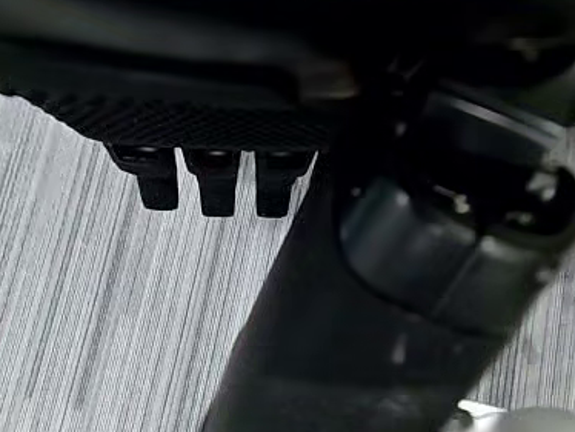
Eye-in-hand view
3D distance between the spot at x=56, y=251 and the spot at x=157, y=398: 10.3 in
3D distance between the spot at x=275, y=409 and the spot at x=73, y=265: 25.6 in
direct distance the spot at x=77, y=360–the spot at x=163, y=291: 6.0 in
